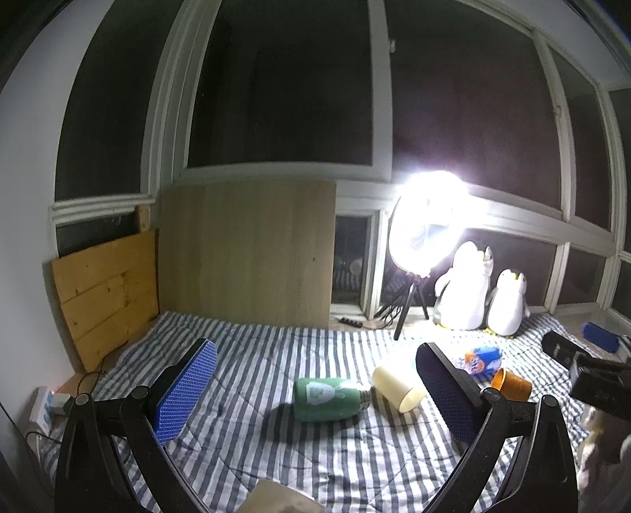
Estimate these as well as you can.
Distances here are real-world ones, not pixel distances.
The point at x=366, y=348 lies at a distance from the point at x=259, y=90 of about 82 cm.
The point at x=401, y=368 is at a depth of 40 cm.
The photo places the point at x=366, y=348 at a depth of 57 cm.
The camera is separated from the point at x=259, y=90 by 60 cm.
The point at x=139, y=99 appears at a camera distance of 49 cm.
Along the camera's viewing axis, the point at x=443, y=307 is 68 cm out.
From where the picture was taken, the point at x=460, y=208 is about 55 cm away.
